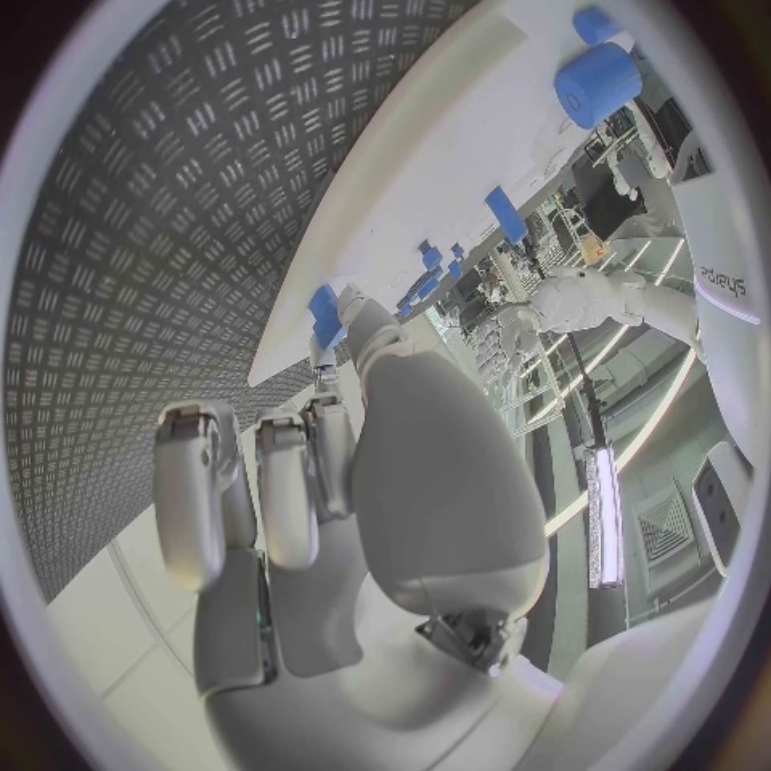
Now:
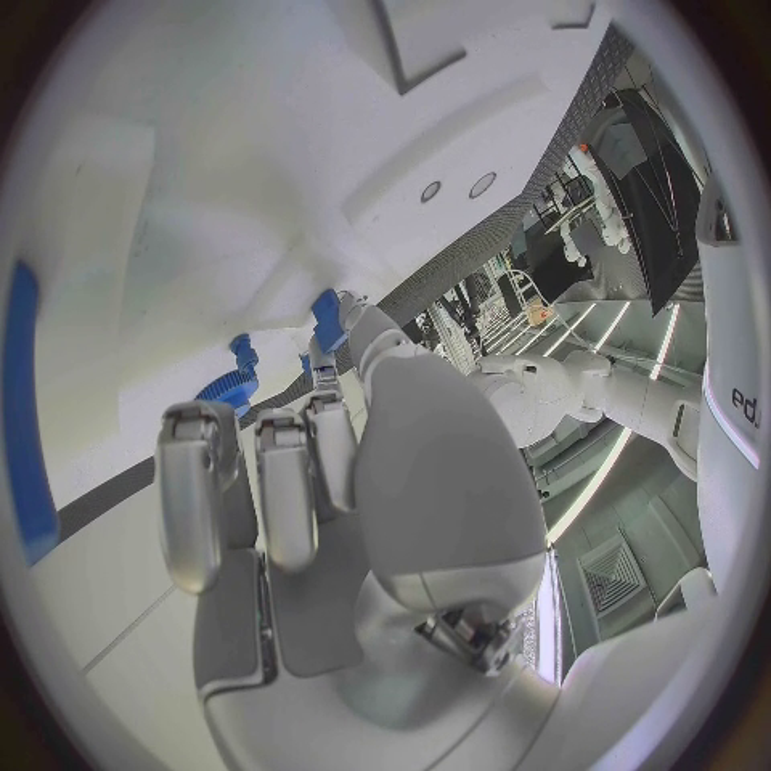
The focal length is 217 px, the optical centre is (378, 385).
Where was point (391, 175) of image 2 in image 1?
[523, 180]
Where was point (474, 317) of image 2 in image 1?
[535, 250]
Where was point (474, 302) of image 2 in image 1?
[534, 237]
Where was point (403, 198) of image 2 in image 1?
[523, 185]
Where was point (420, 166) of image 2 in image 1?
[531, 175]
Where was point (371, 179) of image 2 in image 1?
[518, 182]
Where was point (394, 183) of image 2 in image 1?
[522, 182]
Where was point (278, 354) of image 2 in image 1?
[446, 260]
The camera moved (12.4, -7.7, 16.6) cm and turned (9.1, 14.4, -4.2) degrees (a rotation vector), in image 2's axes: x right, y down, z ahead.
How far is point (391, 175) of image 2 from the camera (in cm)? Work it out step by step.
Same point in image 1: (523, 180)
Lens distortion: too large to triangulate
Depth by eye ~ 7.7 cm
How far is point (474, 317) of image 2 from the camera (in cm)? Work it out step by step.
Same point in image 1: (535, 250)
Lens distortion: too large to triangulate
Depth by eye ~ 70.9 cm
